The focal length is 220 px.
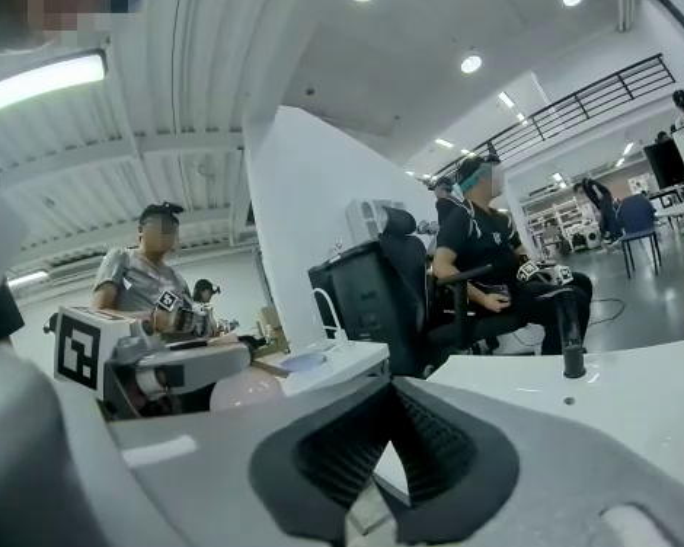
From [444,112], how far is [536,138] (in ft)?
8.452

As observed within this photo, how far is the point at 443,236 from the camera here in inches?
36.45

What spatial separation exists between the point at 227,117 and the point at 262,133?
1.643 feet

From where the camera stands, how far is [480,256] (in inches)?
34.53

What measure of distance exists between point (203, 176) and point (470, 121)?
6403mm

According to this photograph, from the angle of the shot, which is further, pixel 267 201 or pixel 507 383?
pixel 267 201

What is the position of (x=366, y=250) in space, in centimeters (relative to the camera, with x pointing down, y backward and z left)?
(-14.0, -135.0, -14.5)

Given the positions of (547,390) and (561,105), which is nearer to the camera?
(547,390)

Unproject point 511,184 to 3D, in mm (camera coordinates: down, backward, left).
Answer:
(-2220, -4070, -3989)

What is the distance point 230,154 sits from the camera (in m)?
2.255

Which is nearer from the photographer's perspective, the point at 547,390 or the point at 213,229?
the point at 547,390

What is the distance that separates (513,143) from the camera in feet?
12.614

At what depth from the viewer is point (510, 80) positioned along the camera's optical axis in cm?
320.1

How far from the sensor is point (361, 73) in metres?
3.891

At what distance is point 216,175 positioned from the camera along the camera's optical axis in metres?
2.520

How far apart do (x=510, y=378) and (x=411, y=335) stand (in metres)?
0.940

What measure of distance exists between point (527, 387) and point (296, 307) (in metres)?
1.386

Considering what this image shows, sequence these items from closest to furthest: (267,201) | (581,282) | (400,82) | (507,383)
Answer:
(507,383) < (581,282) < (267,201) < (400,82)

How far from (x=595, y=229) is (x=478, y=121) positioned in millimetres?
4152

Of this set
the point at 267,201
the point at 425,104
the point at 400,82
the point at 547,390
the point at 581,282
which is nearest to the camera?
the point at 547,390

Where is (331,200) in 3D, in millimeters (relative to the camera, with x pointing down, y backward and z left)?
(-923, -2735, 156)

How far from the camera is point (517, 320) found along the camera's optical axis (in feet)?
2.359

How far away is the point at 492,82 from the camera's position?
3.515 meters
